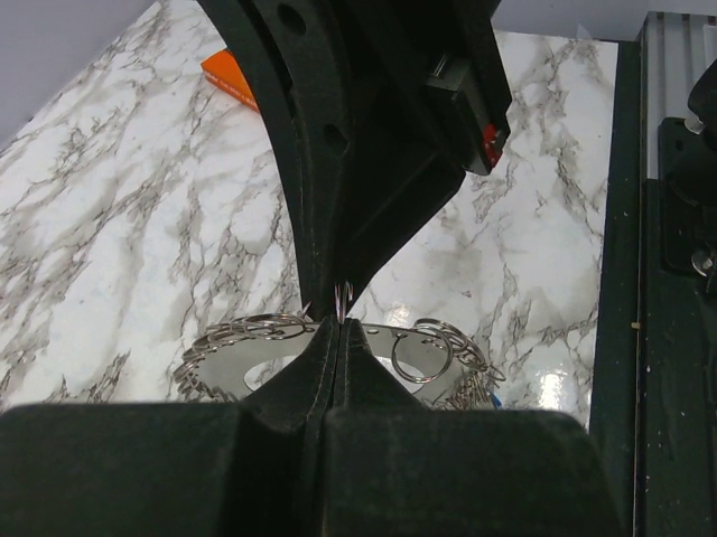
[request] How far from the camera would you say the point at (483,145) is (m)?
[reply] 0.149m.
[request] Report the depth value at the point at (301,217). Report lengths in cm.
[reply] 15.0cm.
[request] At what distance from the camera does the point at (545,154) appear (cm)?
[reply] 46.6cm.
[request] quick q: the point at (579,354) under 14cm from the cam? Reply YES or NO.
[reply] NO.
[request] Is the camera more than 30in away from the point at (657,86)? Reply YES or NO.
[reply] NO.
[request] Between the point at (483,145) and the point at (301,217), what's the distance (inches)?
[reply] 2.6in.
